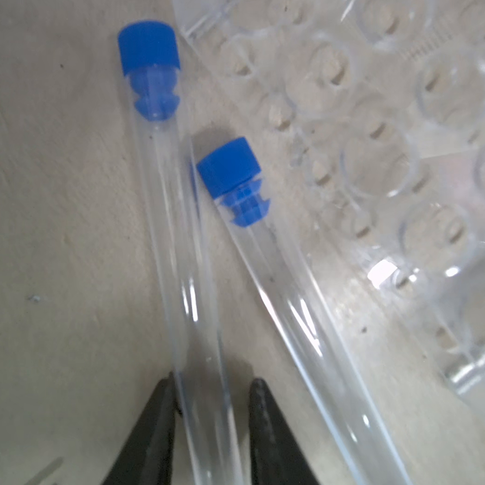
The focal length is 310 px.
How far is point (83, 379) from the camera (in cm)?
9.8
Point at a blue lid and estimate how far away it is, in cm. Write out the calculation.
Location: (146, 41)
Edge pixels: (119, 50), (176, 43)
Size in the image = √((176 − 119)² + (50 − 43)²) = 57 px
Real size ≈ 1.6 cm
Depth = focal length × real size ÷ size in the image = 310 × 1.6 ÷ 57 = 8.7 cm
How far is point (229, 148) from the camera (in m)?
0.083
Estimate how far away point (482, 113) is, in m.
0.090
